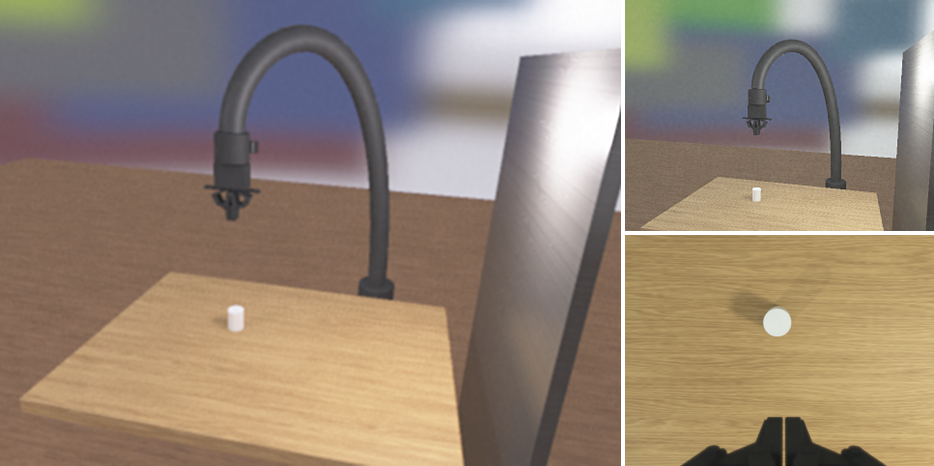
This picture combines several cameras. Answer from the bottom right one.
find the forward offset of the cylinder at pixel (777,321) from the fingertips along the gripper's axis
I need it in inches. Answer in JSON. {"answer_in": 8.2}
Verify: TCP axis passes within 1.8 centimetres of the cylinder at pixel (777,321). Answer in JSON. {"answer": false}
